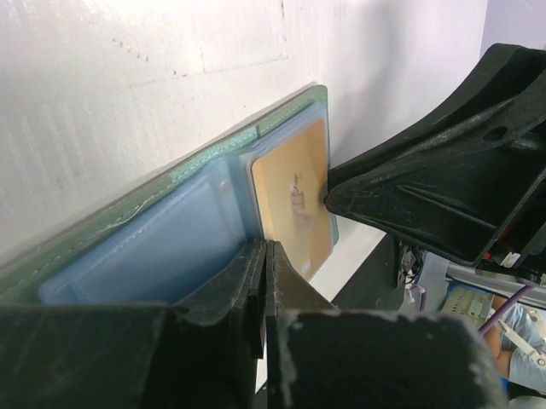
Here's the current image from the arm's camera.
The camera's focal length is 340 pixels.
If this photo were printed on thin paper and viewed from the printed side, on which side would the card holder located at (186, 238) be: left or right?
left
Which way, left or right, should you tell someone standing behind the camera and facing the same way to turn so the card holder located at (186, 238) is straight ahead?
left
